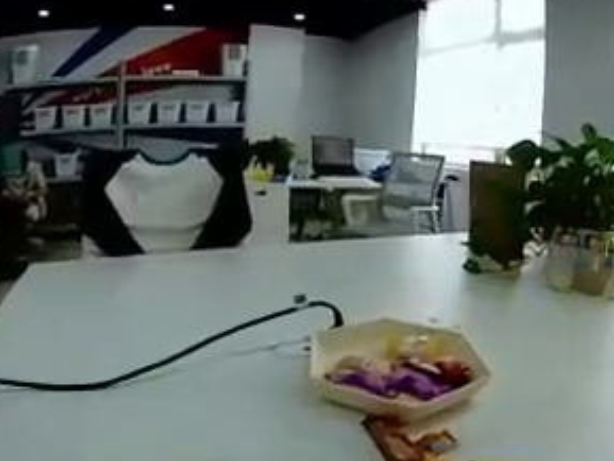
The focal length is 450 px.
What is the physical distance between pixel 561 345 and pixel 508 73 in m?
3.07

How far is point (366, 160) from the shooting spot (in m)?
3.60

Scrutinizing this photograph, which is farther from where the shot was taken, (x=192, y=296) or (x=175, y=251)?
(x=175, y=251)

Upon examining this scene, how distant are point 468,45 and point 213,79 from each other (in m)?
2.74

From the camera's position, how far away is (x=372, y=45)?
192.94 inches

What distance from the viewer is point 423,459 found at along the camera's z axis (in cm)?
33.0

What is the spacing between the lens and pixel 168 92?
4692 millimetres

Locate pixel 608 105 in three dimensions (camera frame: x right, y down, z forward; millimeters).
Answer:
(1784, -806, 2170)

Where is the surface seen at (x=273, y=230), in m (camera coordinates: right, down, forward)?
(-0.228, -0.002, 2.988)

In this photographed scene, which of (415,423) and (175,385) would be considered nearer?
(415,423)

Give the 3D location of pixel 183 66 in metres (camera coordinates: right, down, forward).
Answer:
(-1.456, -1.907, 4.825)

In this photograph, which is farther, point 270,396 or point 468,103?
point 468,103

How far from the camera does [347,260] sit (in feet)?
3.43

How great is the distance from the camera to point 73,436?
357 mm

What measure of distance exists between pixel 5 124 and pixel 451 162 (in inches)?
152.51

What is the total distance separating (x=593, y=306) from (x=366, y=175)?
9.440 feet

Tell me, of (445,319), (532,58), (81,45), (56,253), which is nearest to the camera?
(445,319)

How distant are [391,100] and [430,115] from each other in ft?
2.27

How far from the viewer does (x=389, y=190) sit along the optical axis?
305.1 centimetres

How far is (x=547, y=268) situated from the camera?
87.9cm

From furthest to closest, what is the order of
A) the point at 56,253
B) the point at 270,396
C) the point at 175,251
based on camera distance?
the point at 56,253, the point at 175,251, the point at 270,396

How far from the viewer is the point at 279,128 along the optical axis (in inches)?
199.50

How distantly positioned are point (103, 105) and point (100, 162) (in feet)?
12.85
